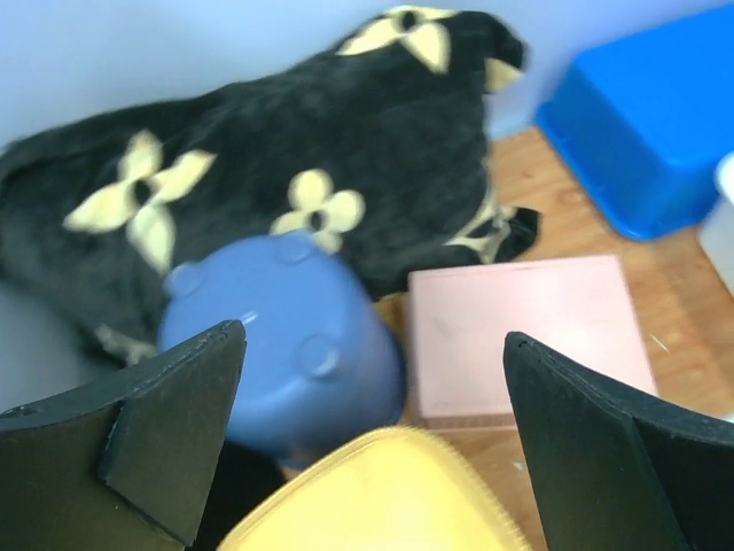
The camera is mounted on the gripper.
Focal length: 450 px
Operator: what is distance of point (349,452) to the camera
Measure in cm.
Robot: Estimated at 31.5 cm.
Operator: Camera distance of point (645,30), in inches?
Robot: The camera is 26.8 in from point (645,30).
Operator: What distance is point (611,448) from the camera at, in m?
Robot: Around 0.080 m.
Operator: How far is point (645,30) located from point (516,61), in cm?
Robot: That's roughly 28.5 cm.
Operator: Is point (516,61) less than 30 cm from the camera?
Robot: no
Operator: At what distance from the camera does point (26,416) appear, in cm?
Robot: Looks like 6.9 cm.
